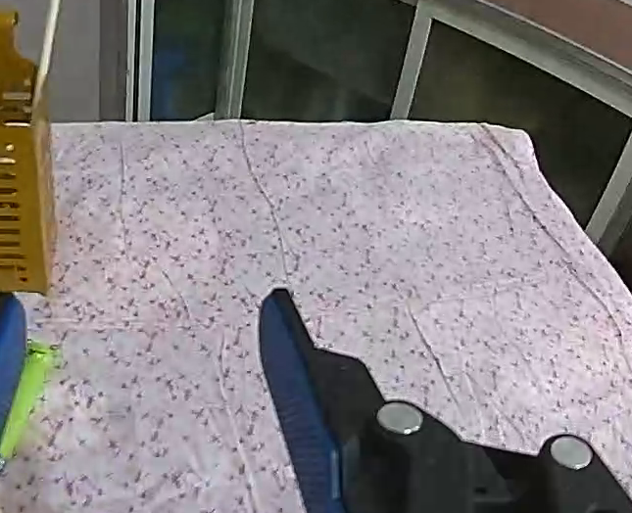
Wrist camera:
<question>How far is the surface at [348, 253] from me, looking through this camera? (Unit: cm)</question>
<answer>46.6 centimetres.</answer>
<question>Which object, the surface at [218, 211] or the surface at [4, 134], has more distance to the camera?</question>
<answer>The surface at [218, 211].</answer>
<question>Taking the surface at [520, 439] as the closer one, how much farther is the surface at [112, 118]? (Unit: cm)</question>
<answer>101.9 centimetres.</answer>
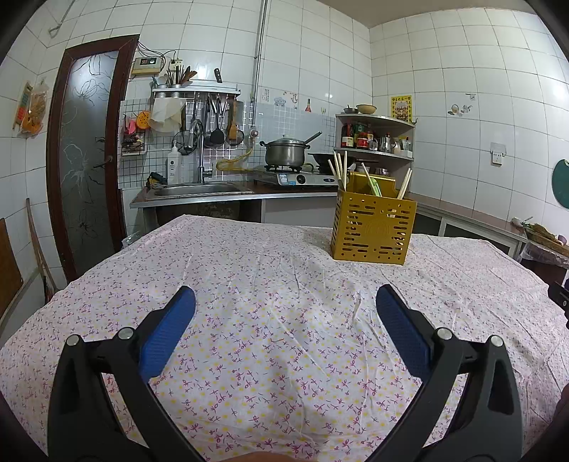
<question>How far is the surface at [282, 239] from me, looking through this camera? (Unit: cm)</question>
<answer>48.1 centimetres.</answer>
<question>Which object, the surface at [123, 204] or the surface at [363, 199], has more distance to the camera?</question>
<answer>The surface at [123, 204].</answer>
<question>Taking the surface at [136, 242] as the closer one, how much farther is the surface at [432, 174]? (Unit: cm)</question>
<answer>119.9 centimetres.</answer>
